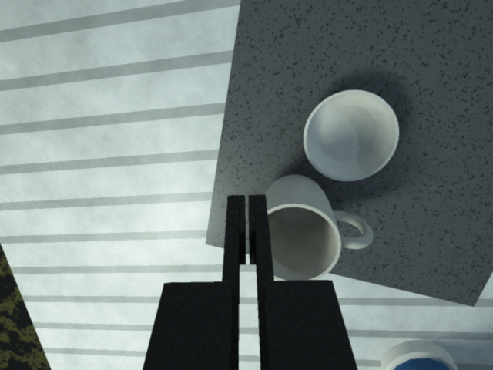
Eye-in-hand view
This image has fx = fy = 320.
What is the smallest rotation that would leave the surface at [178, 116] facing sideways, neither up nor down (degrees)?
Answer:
90
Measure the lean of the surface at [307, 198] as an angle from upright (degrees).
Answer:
0
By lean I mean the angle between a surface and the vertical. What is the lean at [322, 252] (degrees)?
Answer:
1
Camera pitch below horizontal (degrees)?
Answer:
69
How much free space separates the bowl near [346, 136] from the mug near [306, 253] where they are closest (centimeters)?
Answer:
1.3
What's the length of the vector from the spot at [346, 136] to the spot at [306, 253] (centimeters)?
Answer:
12.7
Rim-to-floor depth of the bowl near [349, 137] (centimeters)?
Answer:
1.8
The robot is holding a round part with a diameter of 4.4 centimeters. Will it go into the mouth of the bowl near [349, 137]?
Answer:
yes
